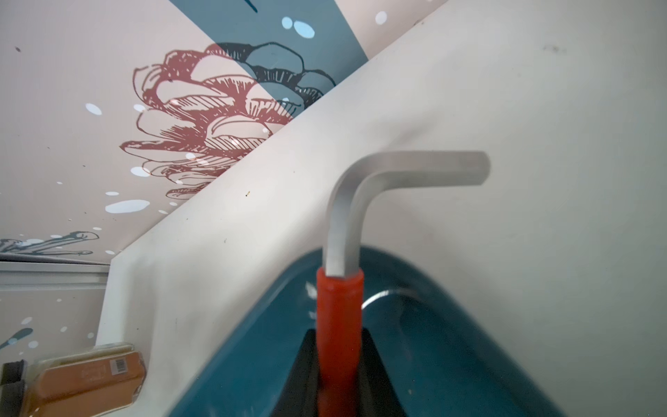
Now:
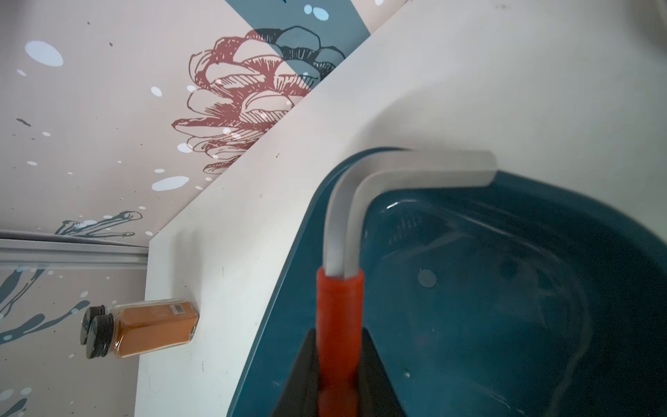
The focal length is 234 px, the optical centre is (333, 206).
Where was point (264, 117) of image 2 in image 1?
[235, 144]
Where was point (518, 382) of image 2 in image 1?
out of view
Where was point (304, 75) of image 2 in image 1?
[284, 101]
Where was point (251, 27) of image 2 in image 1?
[212, 40]
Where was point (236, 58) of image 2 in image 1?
[194, 77]
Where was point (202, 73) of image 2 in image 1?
[152, 91]
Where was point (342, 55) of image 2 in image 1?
[331, 82]
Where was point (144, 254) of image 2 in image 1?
[105, 274]
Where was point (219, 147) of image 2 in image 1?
[182, 172]
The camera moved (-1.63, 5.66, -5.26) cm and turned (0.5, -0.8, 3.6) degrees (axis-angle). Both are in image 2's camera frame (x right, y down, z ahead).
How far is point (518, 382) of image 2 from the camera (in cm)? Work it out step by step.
Match in image 1: out of view, so can't triangulate
Estimated depth: about 12.5 cm
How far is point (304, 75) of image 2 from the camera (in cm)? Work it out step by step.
Match in image 1: (284, 101)
Lens distortion: small, but non-square pixels can throw off triangulation
Estimated depth: about 28.6 cm
